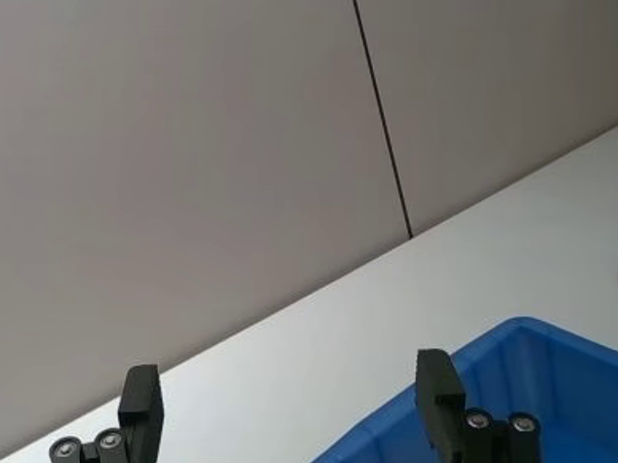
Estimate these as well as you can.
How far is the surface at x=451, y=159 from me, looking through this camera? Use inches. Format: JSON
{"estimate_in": 26.6}

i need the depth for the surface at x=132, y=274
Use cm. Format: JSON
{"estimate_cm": 52.3}

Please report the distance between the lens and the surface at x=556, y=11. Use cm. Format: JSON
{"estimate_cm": 69.3}

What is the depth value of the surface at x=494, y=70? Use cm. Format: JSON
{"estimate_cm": 67.3}

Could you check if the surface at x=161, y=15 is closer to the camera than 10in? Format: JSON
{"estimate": false}

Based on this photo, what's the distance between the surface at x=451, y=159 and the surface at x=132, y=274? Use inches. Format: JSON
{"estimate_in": 13.9}

